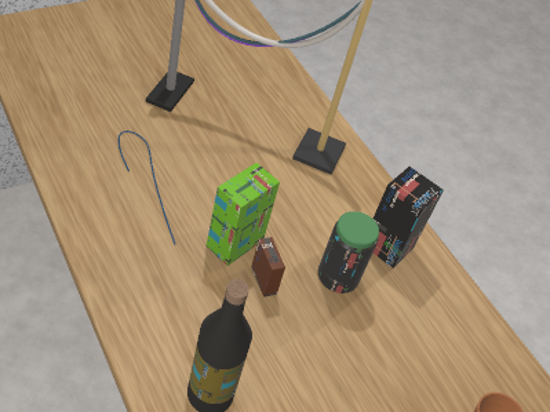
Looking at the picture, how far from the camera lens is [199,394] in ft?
3.92

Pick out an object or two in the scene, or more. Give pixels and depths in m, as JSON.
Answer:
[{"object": "box", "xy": [241, 212], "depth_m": 1.308}, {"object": "bottle", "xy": [221, 353], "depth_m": 1.089}, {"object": "jar", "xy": [348, 252], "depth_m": 1.333}]

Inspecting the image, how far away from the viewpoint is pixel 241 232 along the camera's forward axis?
1.36m

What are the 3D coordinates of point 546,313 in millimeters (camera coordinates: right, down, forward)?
(778, 306, 2295)

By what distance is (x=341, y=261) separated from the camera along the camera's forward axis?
1355mm

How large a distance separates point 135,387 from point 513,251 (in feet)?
5.02

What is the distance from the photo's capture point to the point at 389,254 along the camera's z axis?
4.833 feet

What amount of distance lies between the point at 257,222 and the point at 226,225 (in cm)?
6.5

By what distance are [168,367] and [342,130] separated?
699mm

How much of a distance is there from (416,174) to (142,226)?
51.6 cm

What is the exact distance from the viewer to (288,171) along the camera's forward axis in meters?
1.60

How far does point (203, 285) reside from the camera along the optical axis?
1383 millimetres

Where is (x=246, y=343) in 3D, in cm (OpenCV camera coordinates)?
(-4.2, 19.4, 110.1)

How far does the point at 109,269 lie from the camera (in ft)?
4.48

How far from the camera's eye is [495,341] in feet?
4.68
